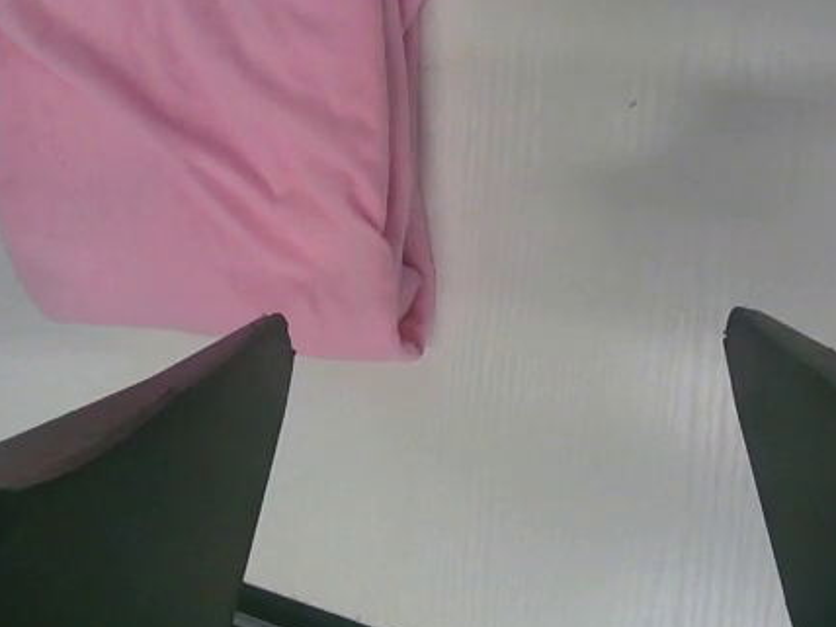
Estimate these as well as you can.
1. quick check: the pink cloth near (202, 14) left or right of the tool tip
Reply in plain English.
Left, judging by the image.
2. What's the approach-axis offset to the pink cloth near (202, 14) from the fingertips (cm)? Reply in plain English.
Around 19.0 cm forward.
